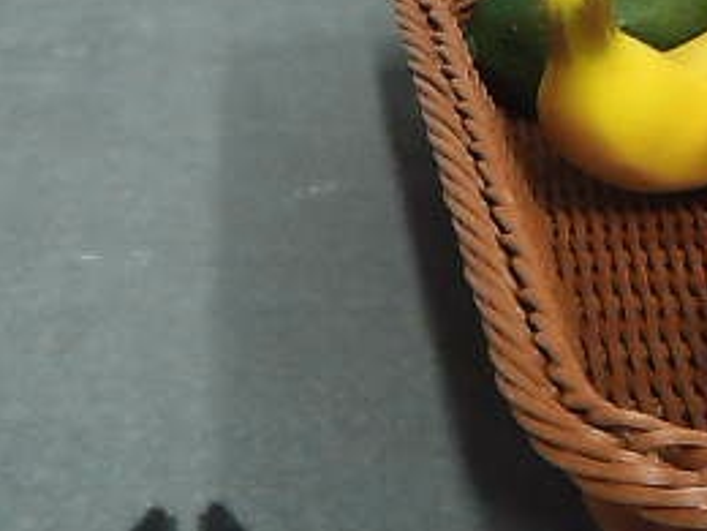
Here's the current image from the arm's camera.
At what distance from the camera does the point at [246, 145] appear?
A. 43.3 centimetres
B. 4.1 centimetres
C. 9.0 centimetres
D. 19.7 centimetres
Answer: A
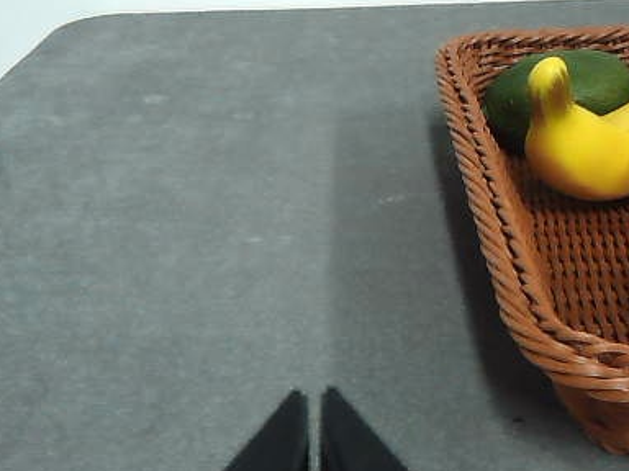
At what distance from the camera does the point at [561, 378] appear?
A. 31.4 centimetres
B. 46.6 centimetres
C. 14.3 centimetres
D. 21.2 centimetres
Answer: D
